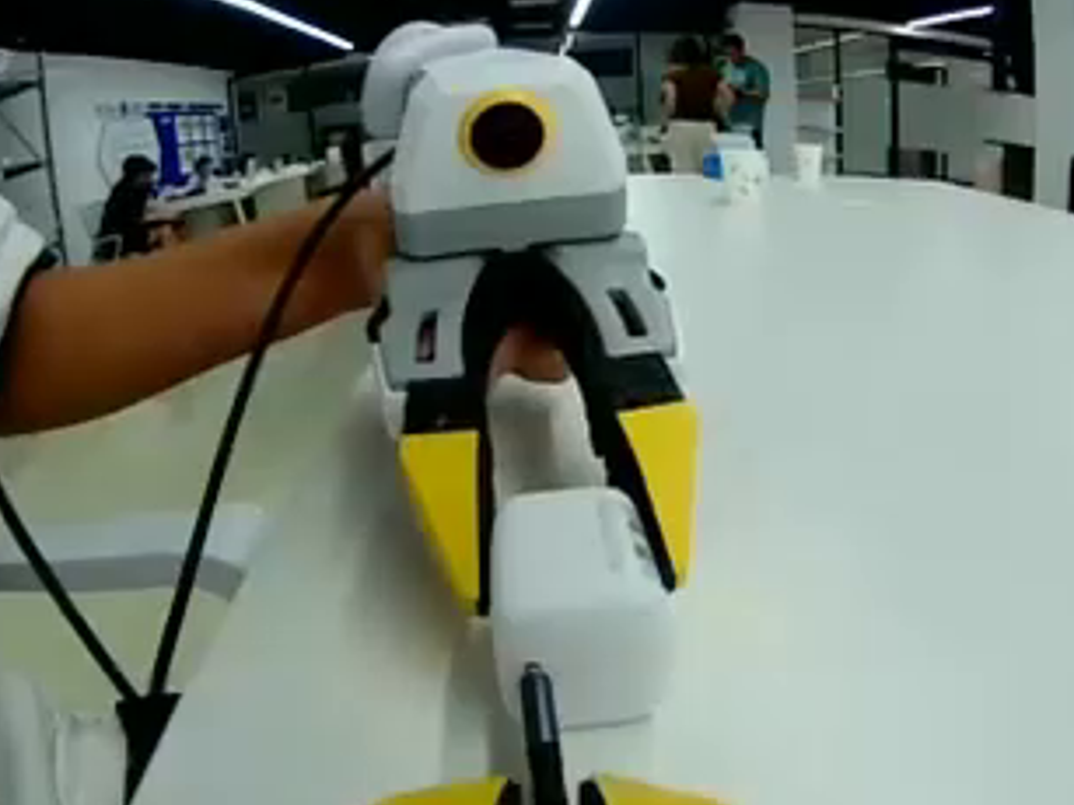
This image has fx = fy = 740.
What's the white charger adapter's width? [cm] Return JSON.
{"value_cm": 4}
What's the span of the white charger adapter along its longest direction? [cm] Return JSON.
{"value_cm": 6}
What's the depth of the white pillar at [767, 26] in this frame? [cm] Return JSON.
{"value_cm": 568}
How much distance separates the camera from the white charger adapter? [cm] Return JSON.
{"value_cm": 15}
